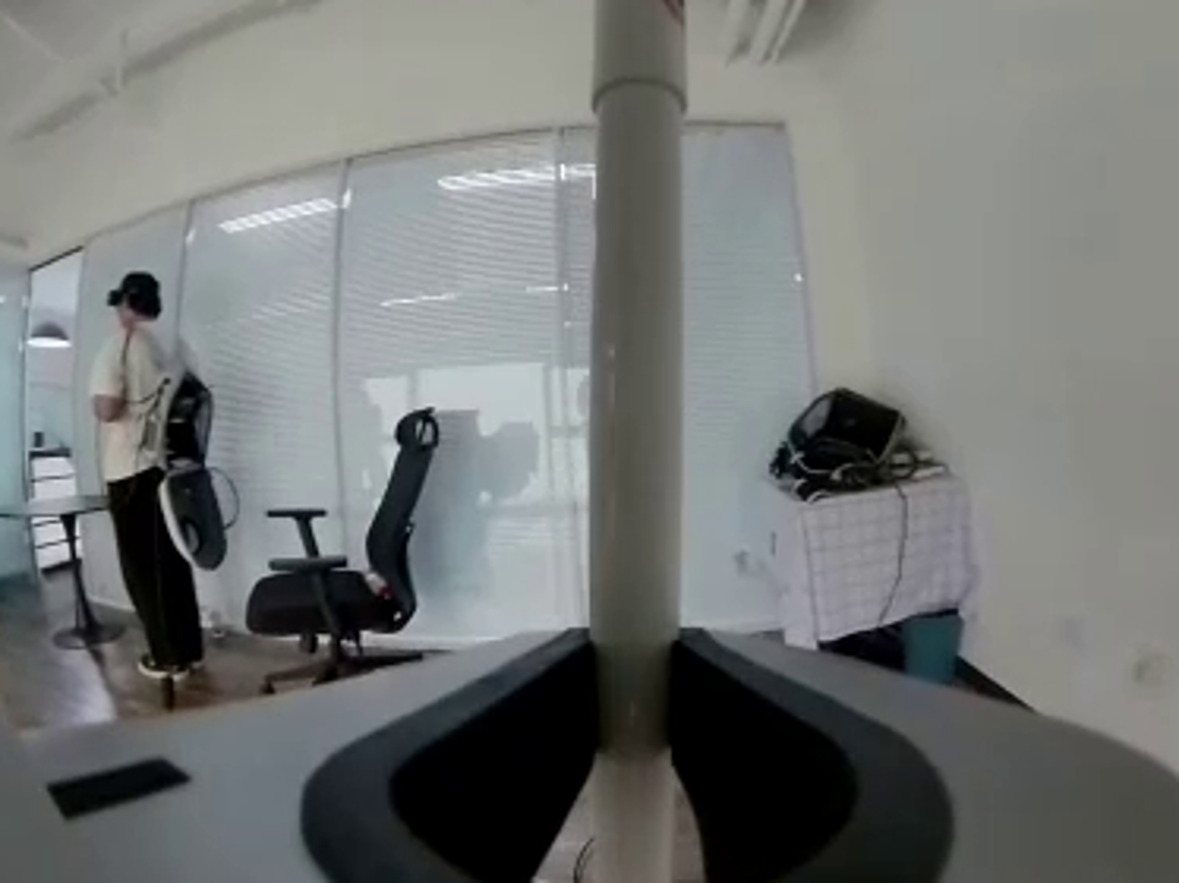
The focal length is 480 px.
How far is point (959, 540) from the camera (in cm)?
139.3
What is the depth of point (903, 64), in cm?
145.9
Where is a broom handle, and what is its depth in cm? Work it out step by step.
Location: (635, 395)
Endpoints: (590, 455), (682, 454)
Size in the image = √((682 - 590)² + (455 - 454)²) = 92 px
True size ≈ 1.9 cm
Depth = focal length · true size / size in the image = 480 · 1.9 / 92 = 9.9 cm
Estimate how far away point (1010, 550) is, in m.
1.18
